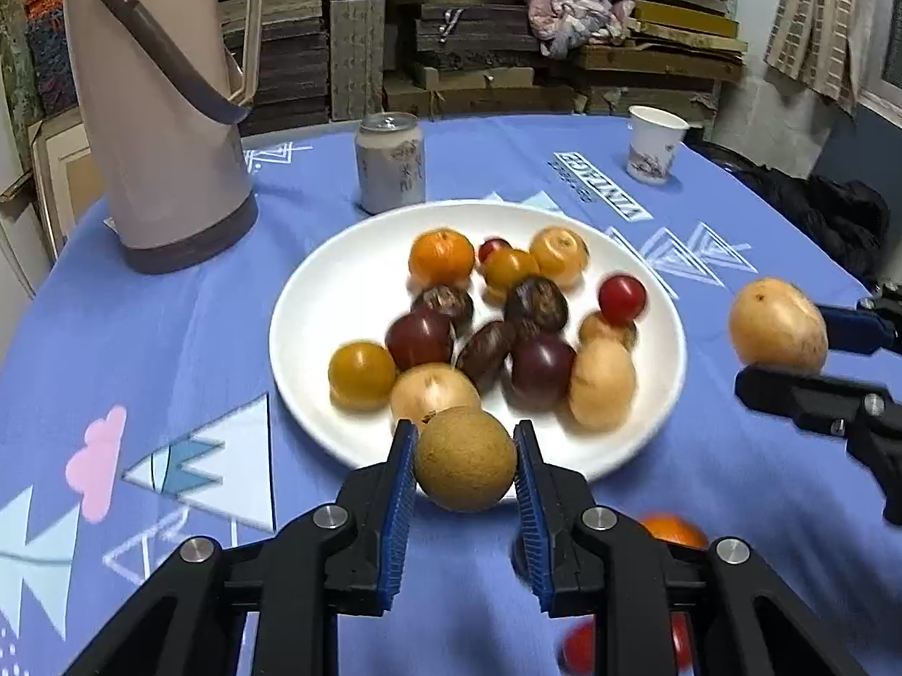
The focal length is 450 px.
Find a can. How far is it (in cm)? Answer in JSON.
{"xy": [389, 139], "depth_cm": 36.4}
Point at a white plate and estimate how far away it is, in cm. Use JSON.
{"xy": [348, 289], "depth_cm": 31.2}
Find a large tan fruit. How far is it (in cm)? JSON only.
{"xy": [776, 326], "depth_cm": 11.6}
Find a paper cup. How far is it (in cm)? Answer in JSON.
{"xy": [654, 133], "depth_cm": 45.1}
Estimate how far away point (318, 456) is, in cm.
22.8
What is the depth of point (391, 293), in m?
0.320
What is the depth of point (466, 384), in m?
0.218
